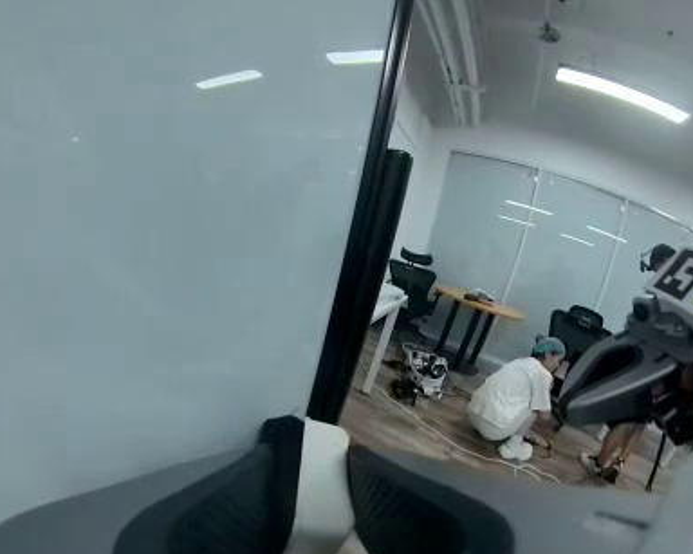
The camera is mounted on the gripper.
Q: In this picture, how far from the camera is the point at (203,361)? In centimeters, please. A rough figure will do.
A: 8
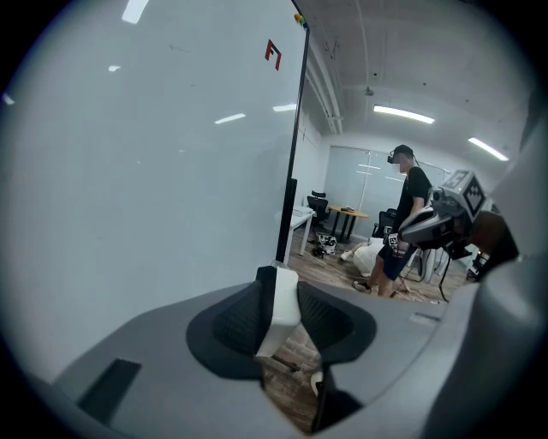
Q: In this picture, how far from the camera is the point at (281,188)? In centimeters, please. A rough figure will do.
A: 32
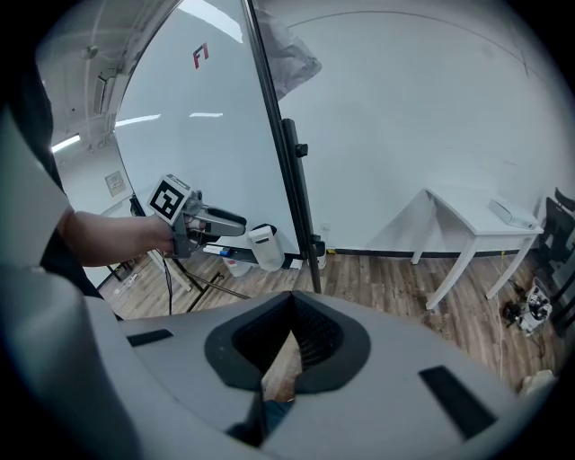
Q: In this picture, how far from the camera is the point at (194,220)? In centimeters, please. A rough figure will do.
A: 23
